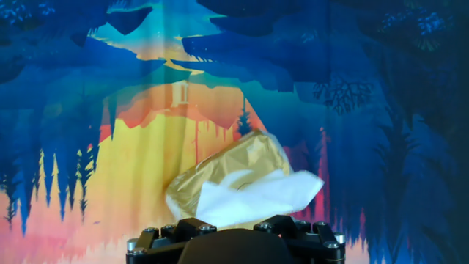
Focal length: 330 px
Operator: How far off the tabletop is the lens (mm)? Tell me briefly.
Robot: The camera is 400 millimetres above the tabletop.
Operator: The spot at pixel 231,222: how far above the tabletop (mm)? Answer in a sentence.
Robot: Relative to the tabletop, the height of the spot at pixel 231,222 is 75 millimetres.
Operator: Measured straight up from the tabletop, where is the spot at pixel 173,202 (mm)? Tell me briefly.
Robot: The spot at pixel 173,202 is 35 millimetres above the tabletop.
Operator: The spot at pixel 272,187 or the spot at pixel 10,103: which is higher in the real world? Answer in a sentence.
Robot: Of the spot at pixel 272,187 and the spot at pixel 10,103, the spot at pixel 272,187 is higher.
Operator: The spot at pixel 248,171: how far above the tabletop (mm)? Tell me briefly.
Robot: The spot at pixel 248,171 is 49 millimetres above the tabletop.
